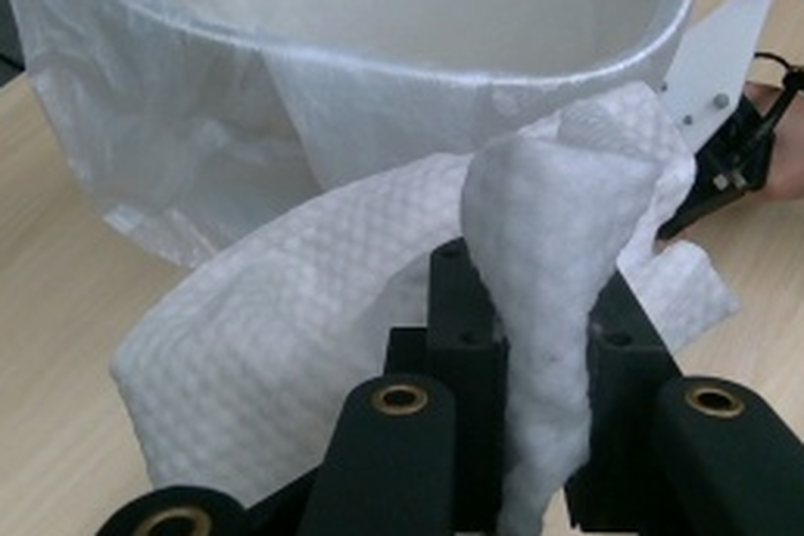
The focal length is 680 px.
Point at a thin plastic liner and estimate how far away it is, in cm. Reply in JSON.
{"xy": [204, 54], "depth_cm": 19.1}
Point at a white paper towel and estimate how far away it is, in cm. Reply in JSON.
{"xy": [247, 356], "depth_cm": 12.2}
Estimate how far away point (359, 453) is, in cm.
6.3
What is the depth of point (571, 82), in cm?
19.1
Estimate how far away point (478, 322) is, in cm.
8.4
